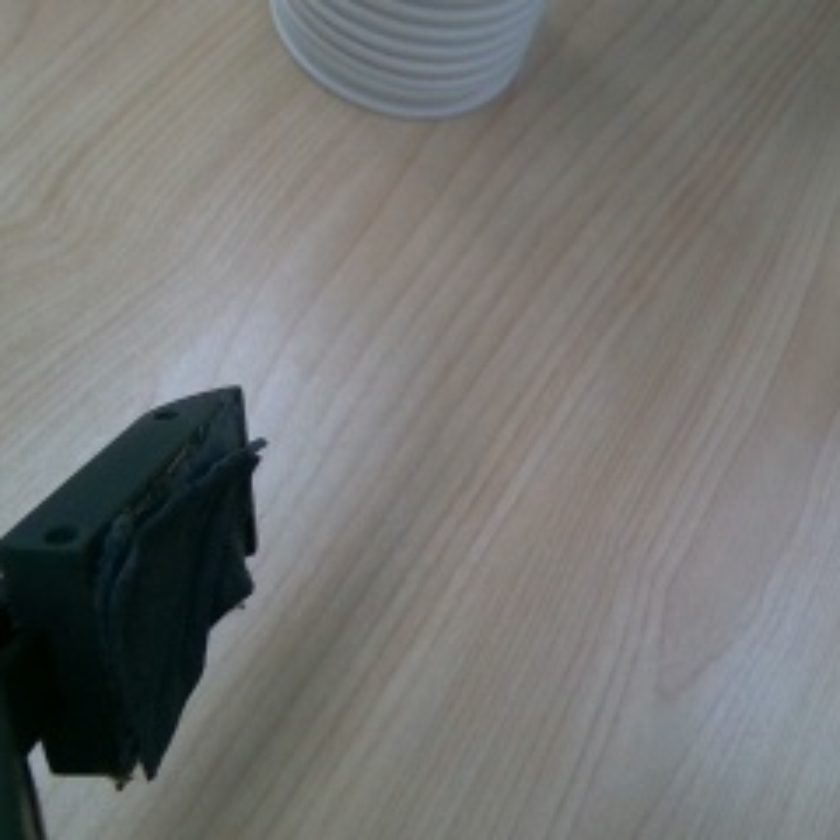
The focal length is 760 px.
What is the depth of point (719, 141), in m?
0.228
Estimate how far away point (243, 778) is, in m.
0.143
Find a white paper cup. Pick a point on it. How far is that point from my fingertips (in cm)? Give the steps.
Where the fingertips would meet: pixel (540, 470), depth ~ 11.4 cm
White paper cup: pixel (418, 61), depth ~ 18.5 cm
Forward = object depth - fingertip depth = 18.5 - 11.4 = 7.1 cm
Right of the fingertips ~ -2.4 cm
Down from the fingertips ~ -9.5 cm
Straight-line distance = sqrt(forward**2 + right**2 + down**2) = sqrt(7.1**2 + (-2.4)**2 + (-9.5)**2) = 12.1 cm
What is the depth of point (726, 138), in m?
0.229
